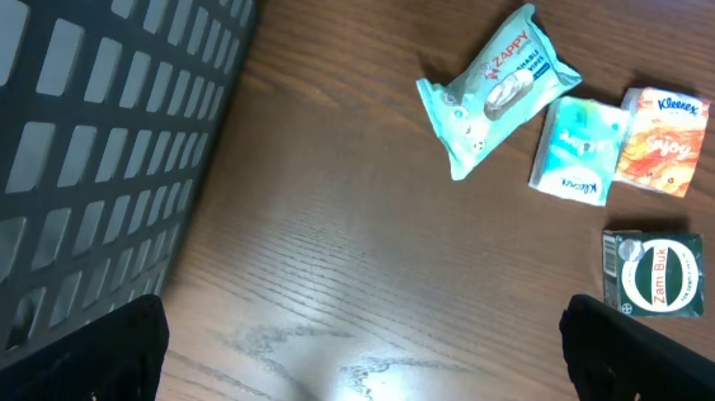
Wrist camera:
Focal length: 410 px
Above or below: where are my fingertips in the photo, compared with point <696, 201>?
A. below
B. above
A
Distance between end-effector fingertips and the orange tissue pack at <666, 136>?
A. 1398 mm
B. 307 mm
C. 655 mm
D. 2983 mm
B
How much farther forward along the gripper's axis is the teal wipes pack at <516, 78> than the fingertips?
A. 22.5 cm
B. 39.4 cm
A
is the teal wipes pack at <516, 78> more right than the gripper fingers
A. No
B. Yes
B
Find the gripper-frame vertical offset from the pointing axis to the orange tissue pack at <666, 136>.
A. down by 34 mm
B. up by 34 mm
A
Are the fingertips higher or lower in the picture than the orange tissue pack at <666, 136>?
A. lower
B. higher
A
